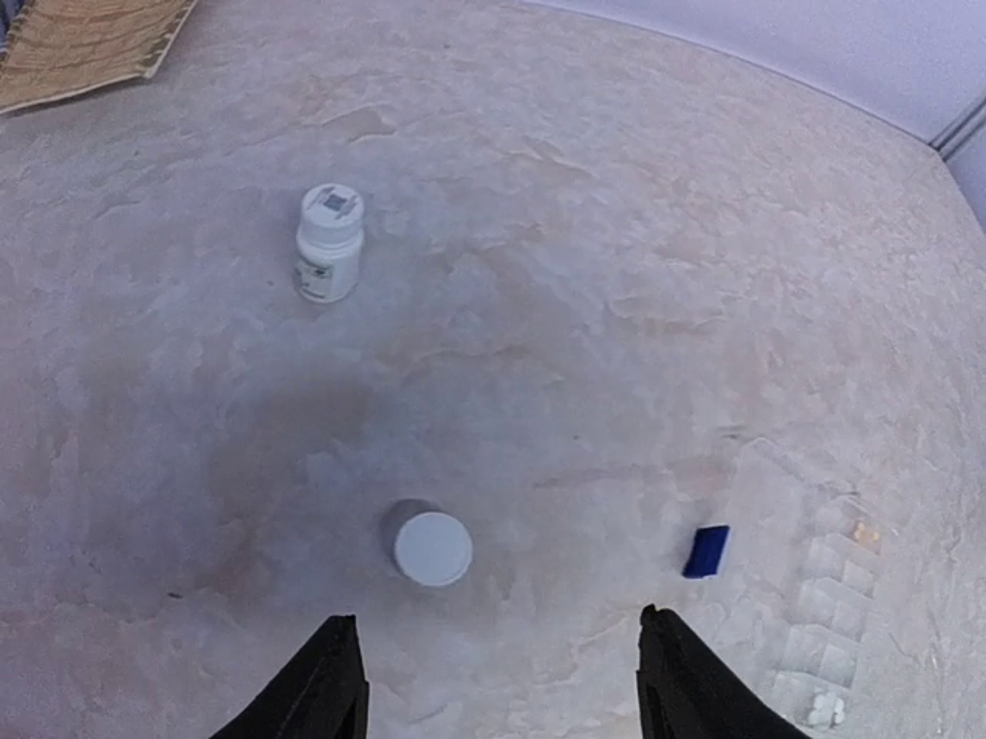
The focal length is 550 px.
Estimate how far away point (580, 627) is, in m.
0.209
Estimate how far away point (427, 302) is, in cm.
25.5
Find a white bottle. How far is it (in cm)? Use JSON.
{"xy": [330, 230], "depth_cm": 20.2}
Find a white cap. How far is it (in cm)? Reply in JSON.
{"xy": [433, 547], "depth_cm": 19.8}
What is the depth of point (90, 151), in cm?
24.4
